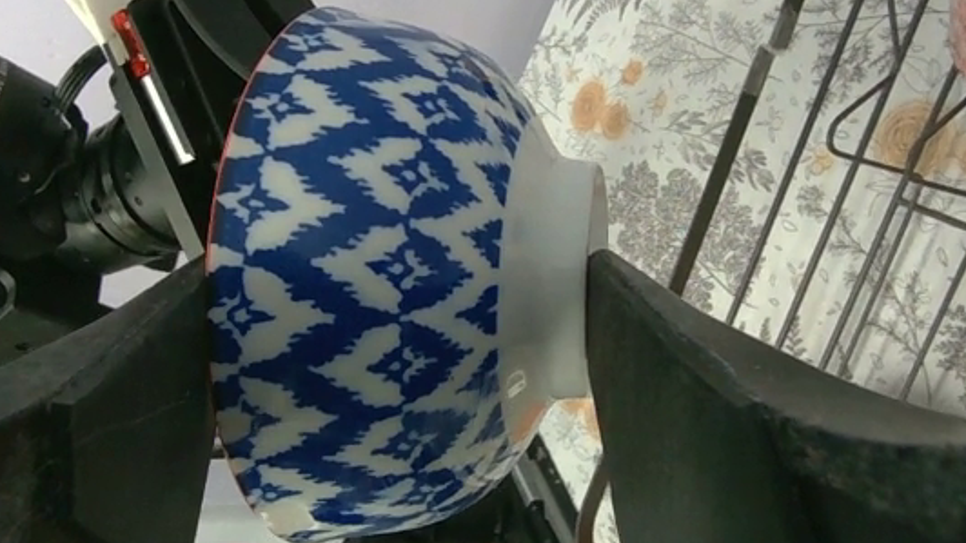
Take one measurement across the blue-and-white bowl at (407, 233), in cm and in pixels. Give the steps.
Physical span ≈ 9.1 cm
Edge pixels: (371, 532), (430, 33)
Apparent span = √((430 - 371)² + (532 - 33)²) = 502 px
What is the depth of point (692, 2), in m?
0.548
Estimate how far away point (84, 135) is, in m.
0.289
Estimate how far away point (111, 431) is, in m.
0.085
